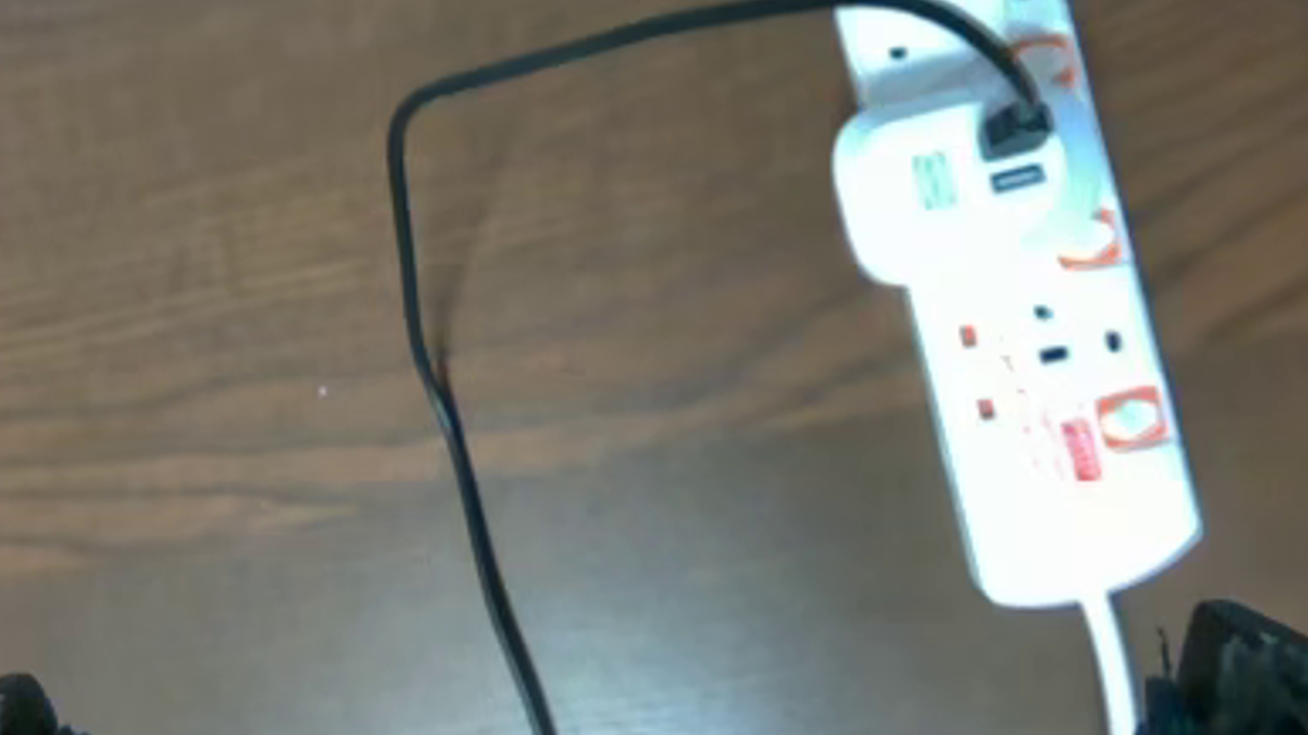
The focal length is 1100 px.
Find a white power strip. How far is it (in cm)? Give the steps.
Location: (987, 228)
Endpoints: (945, 454), (1167, 395)
Apparent size = sqrt((1167 - 945)**2 + (454 - 395)**2) = 230 px
Actual size ~ 6.6 cm
Depth = focal length * actual size / apparent size = 1100 * 6.6 / 230 = 31.6 cm
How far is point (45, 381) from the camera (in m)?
0.409
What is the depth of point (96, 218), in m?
0.406
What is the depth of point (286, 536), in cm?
39.1
